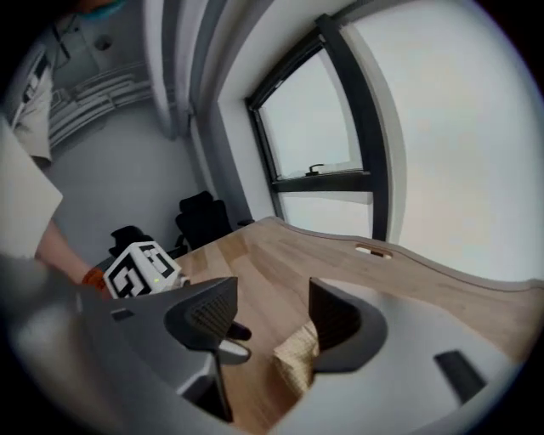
From the viewpoint of this shot, is the point at (376, 243) under 0.2 m away? No.
I'd like to know how much farther the point at (218, 244) is than the point at (264, 256) from where the camera is. Answer in m. Leave out the unit. 0.212
how far past the point at (389, 200) is the point at (212, 123), depth-wise
Answer in m. Leave out the unit. 0.714
What distance separates the point at (321, 156) from the camera? Answer in m. Leave out the unit. 0.760
